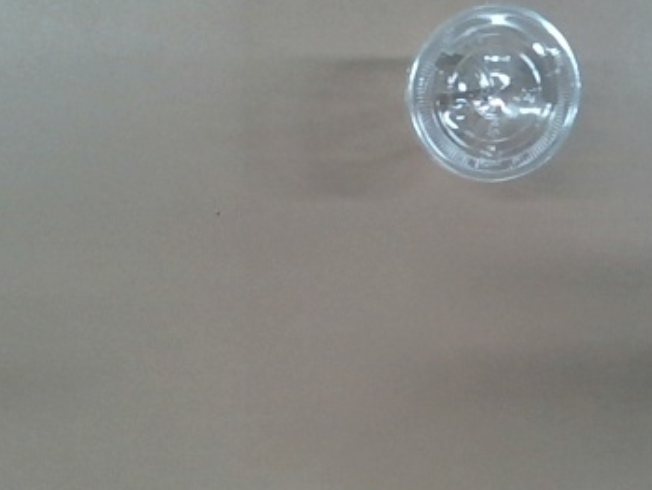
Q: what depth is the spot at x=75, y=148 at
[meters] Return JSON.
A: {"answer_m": 0.552}
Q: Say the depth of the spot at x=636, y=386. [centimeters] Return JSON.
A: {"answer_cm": 58.7}
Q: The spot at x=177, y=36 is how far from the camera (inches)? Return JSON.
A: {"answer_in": 21.1}
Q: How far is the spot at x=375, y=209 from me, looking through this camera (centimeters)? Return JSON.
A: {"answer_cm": 55.9}
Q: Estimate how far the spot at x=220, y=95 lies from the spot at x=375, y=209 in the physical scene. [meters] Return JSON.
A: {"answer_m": 0.143}
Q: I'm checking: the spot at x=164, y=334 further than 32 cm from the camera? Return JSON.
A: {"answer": true}
